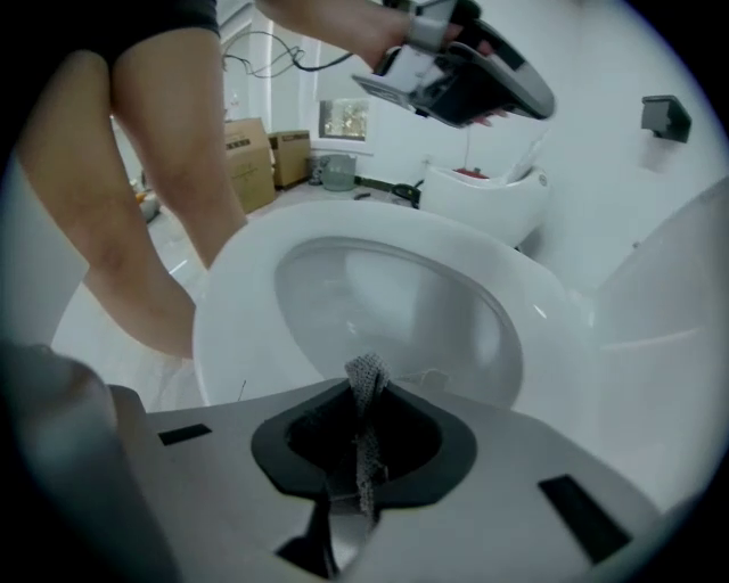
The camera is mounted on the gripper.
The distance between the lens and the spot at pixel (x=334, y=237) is 25 cm.
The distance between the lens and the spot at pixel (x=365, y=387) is 9 cm.
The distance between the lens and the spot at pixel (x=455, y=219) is 84 cm.
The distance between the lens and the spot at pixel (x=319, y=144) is 162 cm.
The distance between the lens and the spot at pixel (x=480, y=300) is 23 cm.
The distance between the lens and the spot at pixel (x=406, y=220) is 26 cm.
